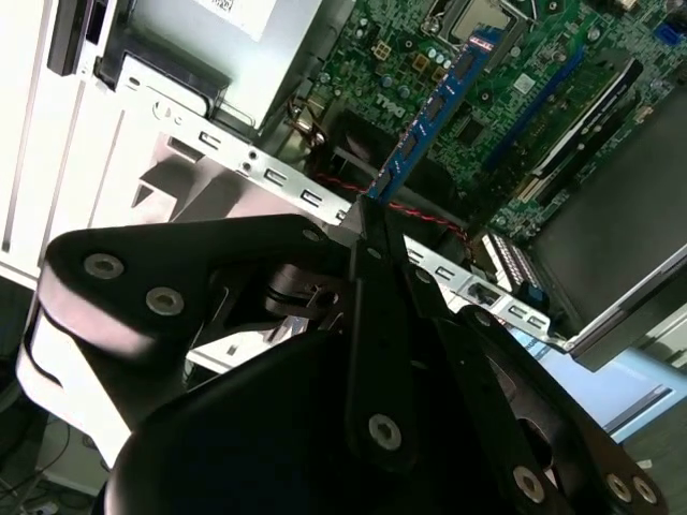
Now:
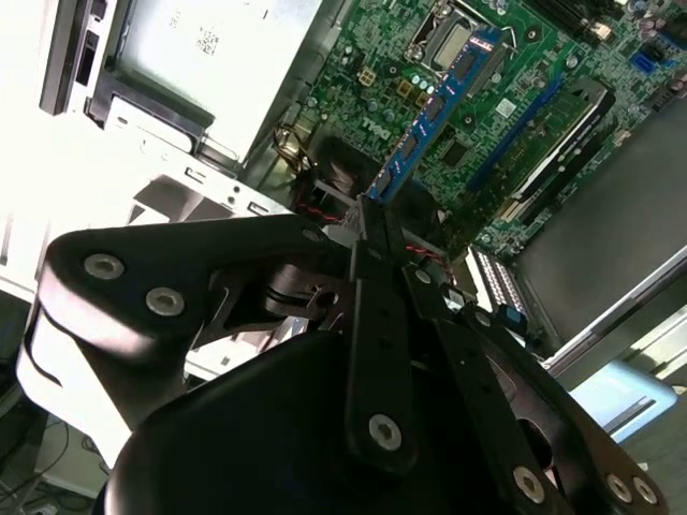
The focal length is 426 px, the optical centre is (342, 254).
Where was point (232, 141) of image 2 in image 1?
[248, 105]
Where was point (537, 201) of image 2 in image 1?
[554, 181]
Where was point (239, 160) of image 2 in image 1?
[255, 126]
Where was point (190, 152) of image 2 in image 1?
[205, 116]
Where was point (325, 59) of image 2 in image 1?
[339, 33]
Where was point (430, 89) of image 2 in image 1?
[446, 64]
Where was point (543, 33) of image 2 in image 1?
[565, 4]
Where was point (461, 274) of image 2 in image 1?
[479, 253]
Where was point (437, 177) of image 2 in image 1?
[452, 156]
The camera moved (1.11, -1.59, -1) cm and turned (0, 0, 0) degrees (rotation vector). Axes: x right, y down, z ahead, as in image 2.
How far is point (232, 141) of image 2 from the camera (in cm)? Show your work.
Same point in image 1: (248, 105)
Lens distortion: small
Corrected for the turn = (248, 105) rotated by (0, 0, 0) degrees = (248, 105)
Parallax in y = 105 - 141 = -36 px
Pixels from centre = 105 - 254 = -149 px
Depth = (focal length · move down - pixels from centre · move ahead) / parallax = (426 · (-1.59) - (-149) · (-1)) / (-36) = (-677.34 - 149) / (-36) = -826.34 / (-36) = 23.0 cm
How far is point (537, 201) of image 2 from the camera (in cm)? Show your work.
Same point in image 1: (554, 181)
Lens distortion: small
Corrected for the turn = (554, 181) rotated by (0, 0, 0) degrees = (554, 181)
Parallax in y = 181 - 201 = -20 px
Pixels from centre = 181 - 254 = -73 px
Depth = (focal length · move down - pixels from centre · move ahead) / parallax = (426 · (-1.59) - (-73) · (-1)) / (-20) = (-677.34 - 73) / (-20) = -750.34 / (-20) = 37.5 cm
